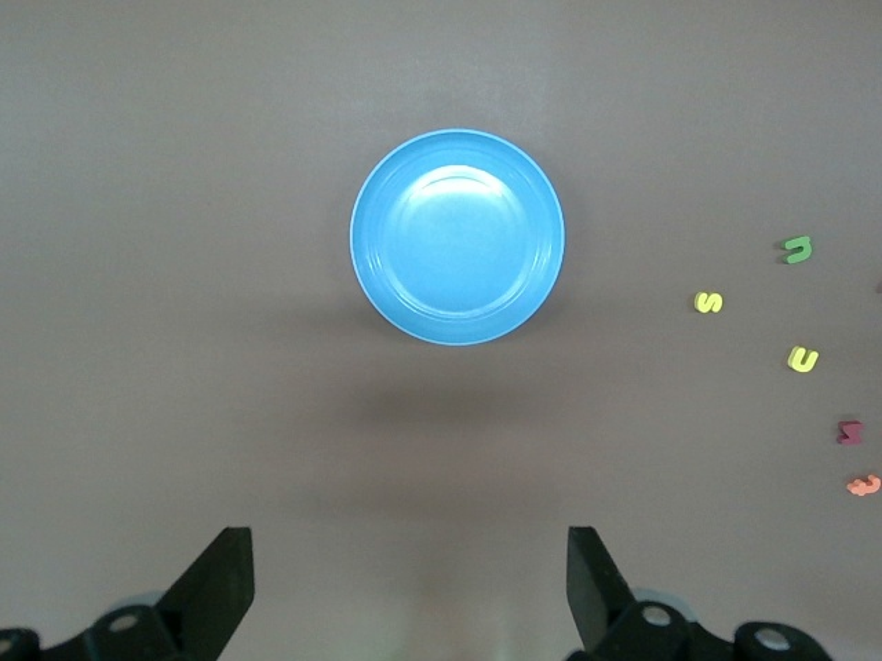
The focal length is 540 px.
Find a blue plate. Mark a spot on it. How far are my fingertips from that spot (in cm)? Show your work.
Where the fingertips would meet: pixel (411, 538), depth ≈ 16.4 cm
Blue plate: pixel (458, 234), depth ≈ 51.0 cm
Ahead = object depth - fingertip depth = 51.0 - 16.4 = 34.6 cm
Right of the fingertips ≈ 2.3 cm
Down from the fingertips ≈ -15.9 cm
Straight-line distance = sqrt(ahead^2 + right^2 + down^2) = sqrt(34.6^2 + 2.3^2 + (-15.9)^2) = 38.1 cm
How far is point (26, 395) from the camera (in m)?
0.555
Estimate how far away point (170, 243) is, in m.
0.517
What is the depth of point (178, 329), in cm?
53.8
